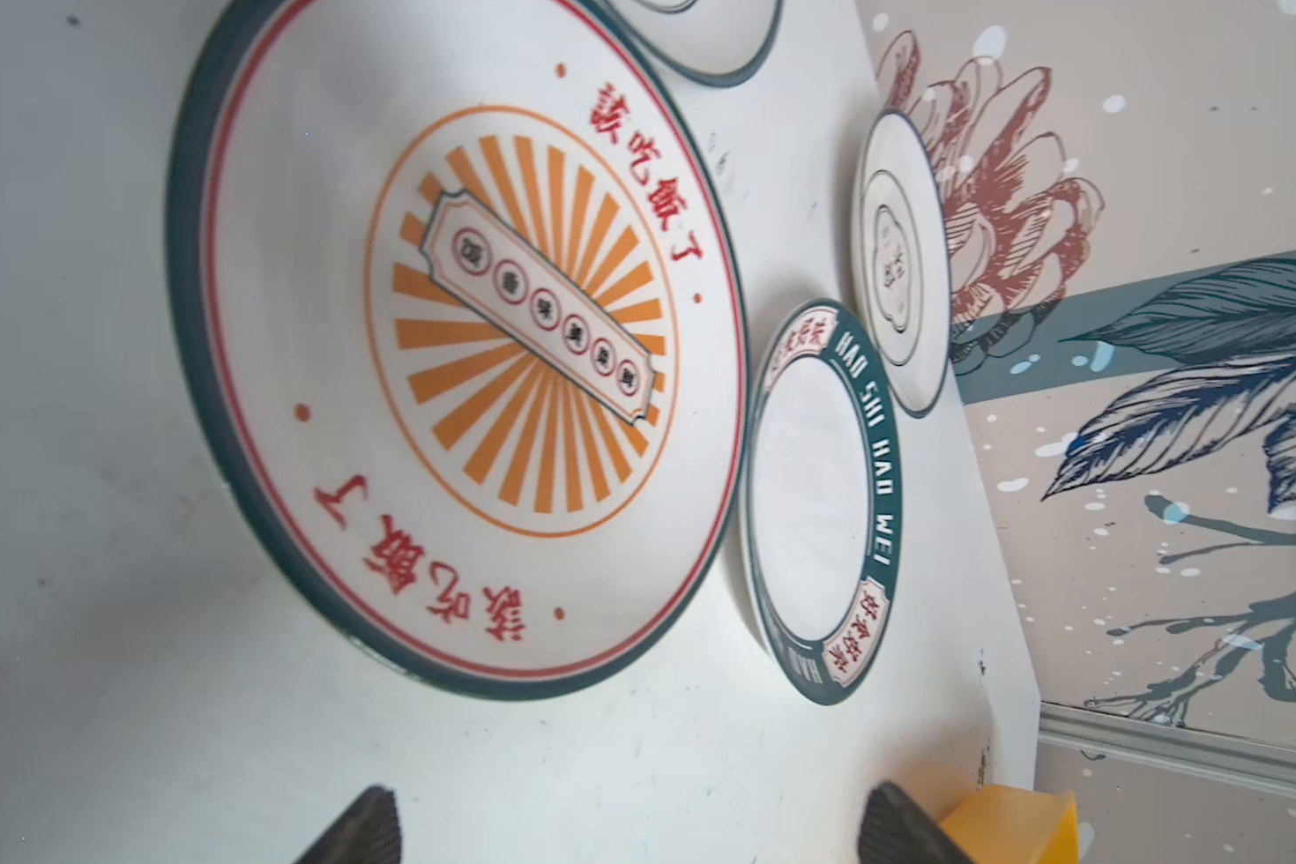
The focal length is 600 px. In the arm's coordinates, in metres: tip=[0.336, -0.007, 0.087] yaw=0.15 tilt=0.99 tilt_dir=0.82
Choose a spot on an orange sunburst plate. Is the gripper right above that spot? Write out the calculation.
Orange sunburst plate: at (464, 321)
Going straight down, the gripper lands at: (395, 718)
Gap right in the image ≈ 0.011 m
Gap up in the image ≈ 0.090 m
Image right, in the arm's axes = (cos(yaw), sin(yaw)) = (cos(0.15), sin(0.15)) = (0.989, 0.149)
Image up, in the arm's axes = (-sin(yaw), cos(yaw)) = (-0.149, 0.989)
Move = gap right · image right + gap up · image up = 0.011 · (0.989, 0.149) + 0.090 · (-0.149, 0.989) = (-0.003, 0.091) m
Target = tip + move = (0.336, -0.007) + (-0.003, 0.091) = (0.333, 0.084) m
Distance to move = √((-0.003)² + 0.091²) = 0.091 m
Lined up (within 0.02 m)? 0.091 ≥ 0.02, so no
